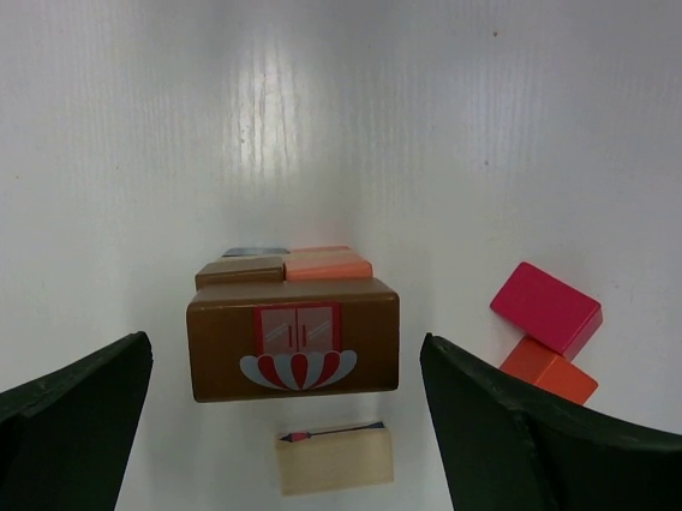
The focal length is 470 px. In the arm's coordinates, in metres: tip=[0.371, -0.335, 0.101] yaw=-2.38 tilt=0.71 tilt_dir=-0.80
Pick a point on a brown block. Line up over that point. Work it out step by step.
Brown block: pixel (316, 336)
Going straight down, the gripper lands at: (284, 347)
Error right in the image ≈ 0.010 m
Error up in the image ≈ 0.008 m
Image right, in the arm's axes = (cos(yaw), sin(yaw)) = (cos(-2.38), sin(-2.38)) = (-0.724, -0.690)
Image up, in the arm's axes = (-sin(yaw), cos(yaw)) = (0.690, -0.724)
Move = error right × image right + error up × image up = 0.010 × (-0.724, -0.690) + 0.008 × (0.690, -0.724) = (-0.002, -0.013) m
Goal = tip + move = (0.371, -0.335) + (-0.002, -0.013) = (0.369, -0.348) m
Length of the move = √((-0.002)² + (-0.013)²) = 0.013 m
Lined up already (within 0.02 m)? 0.013 < 0.02, so yes
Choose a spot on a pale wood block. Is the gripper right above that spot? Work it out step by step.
Pale wood block: pixel (353, 458)
Going straight down, the gripper lands at: (284, 347)
Error right in the image ≈ 0.030 m
Error up in the image ≈ -0.083 m
Image right, in the arm's axes = (cos(yaw), sin(yaw)) = (cos(-2.38), sin(-2.38)) = (-0.724, -0.690)
Image up, in the arm's axes = (-sin(yaw), cos(yaw)) = (0.690, -0.724)
Move = error right × image right + error up × image up = 0.030 × (-0.724, -0.690) + (-0.083) × (0.690, -0.724) = (-0.079, 0.039) m
Goal = tip + move = (0.371, -0.335) + (-0.079, 0.039) = (0.292, -0.296) m
Length of the move = √((-0.079)² + 0.039²) = 0.088 m
Lined up (within 0.02 m)? 0.088 ≥ 0.02, so no
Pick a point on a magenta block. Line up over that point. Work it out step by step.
Magenta block: pixel (550, 311)
Going straight down, the gripper lands at: (284, 347)
Error right in the image ≈ 0.125 m
Error up in the image ≈ -0.006 m (measured in the arm's xy plane; from this camera angle, the point appears above the landing spot)
Image right, in the arm's axes = (cos(yaw), sin(yaw)) = (cos(-2.38), sin(-2.38)) = (-0.724, -0.690)
Image up, in the arm's axes = (-sin(yaw), cos(yaw)) = (0.690, -0.724)
Move = error right × image right + error up × image up = 0.125 × (-0.724, -0.690) + (-0.006) × (0.690, -0.724) = (-0.095, -0.082) m
Goal = tip + move = (0.371, -0.335) + (-0.095, -0.082) = (0.276, -0.417) m
Length of the move = √((-0.095)² + (-0.082)²) = 0.125 m
Lined up already (within 0.02 m)? 0.125 ≥ 0.02, so no
